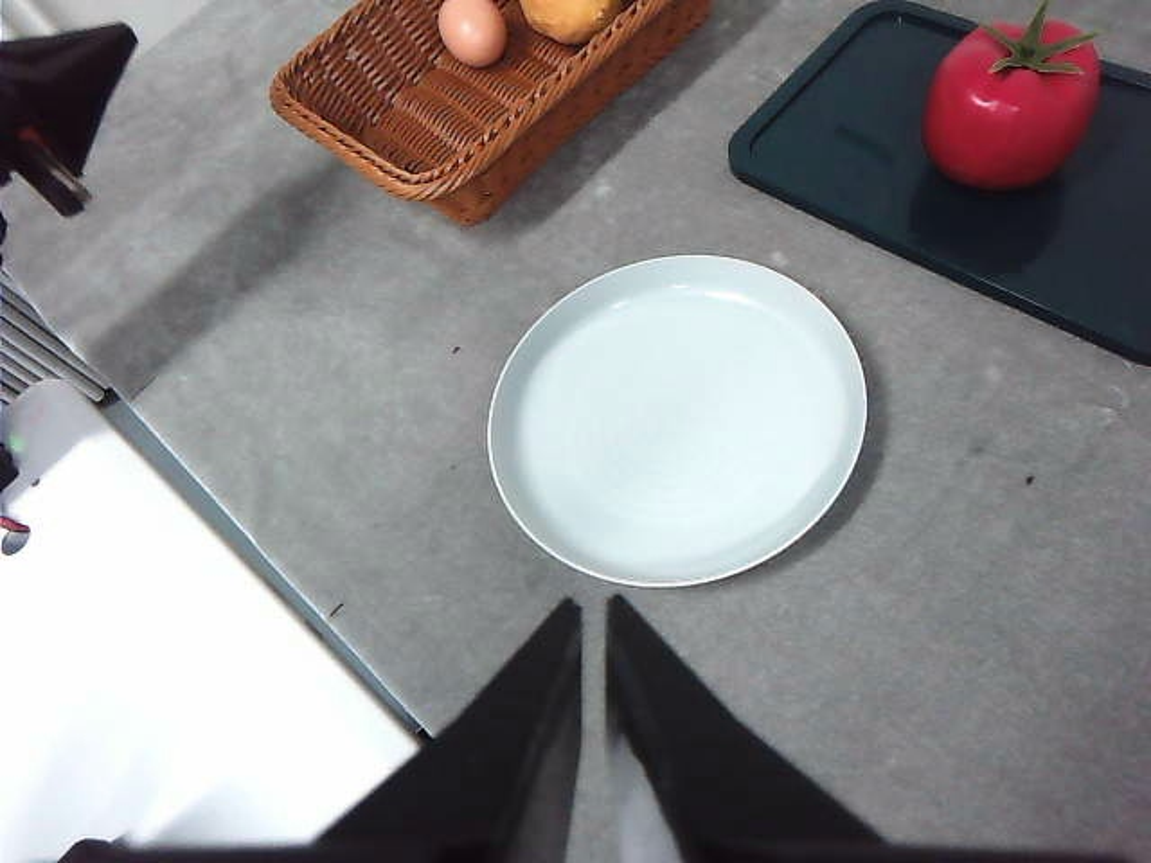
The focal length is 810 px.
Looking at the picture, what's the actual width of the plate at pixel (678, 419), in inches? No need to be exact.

7

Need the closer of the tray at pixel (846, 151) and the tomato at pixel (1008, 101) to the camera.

tomato

